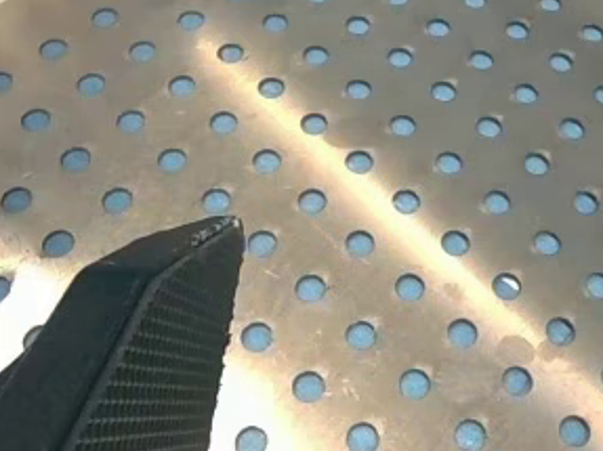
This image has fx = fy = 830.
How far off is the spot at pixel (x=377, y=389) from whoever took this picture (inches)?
7.4
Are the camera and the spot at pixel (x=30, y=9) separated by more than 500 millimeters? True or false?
false
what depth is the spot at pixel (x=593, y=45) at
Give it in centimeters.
23.5
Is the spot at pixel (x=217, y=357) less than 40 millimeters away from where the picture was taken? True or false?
false
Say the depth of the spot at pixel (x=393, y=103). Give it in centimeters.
22.3
